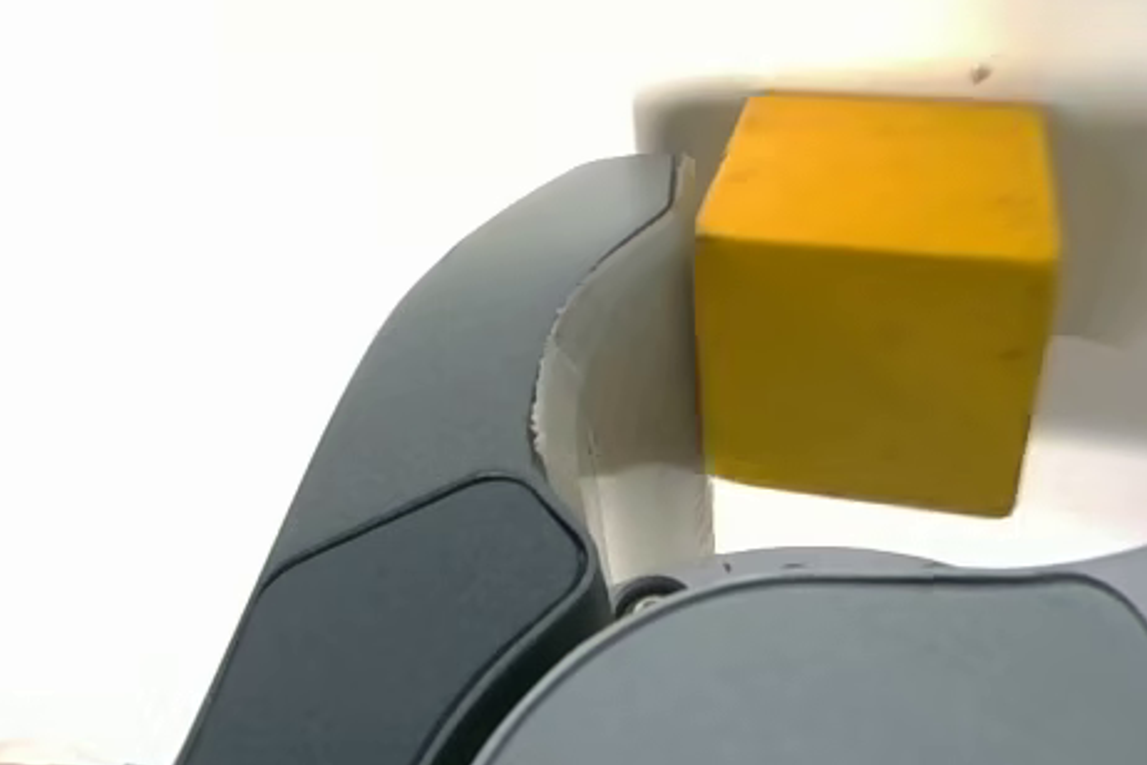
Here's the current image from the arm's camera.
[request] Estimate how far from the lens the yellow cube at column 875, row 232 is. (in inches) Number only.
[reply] 4.0
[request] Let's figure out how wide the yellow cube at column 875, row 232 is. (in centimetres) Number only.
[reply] 3.7
